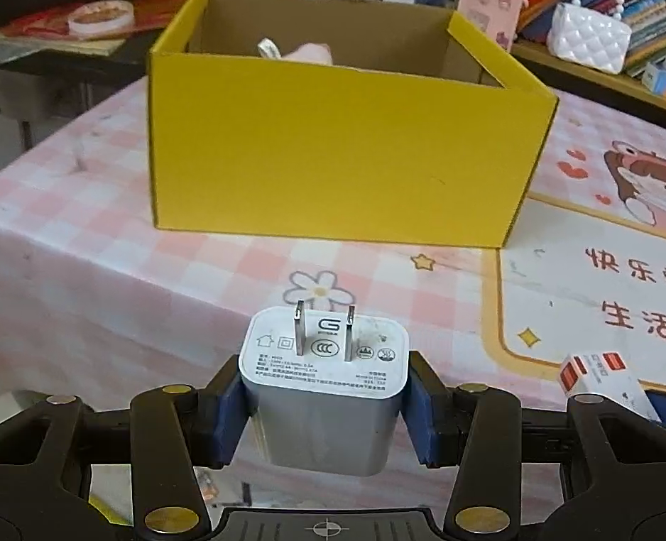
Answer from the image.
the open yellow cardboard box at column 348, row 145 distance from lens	0.296 metres
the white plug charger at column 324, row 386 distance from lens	0.122 metres
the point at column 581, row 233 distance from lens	0.404 metres
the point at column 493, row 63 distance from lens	0.367 metres
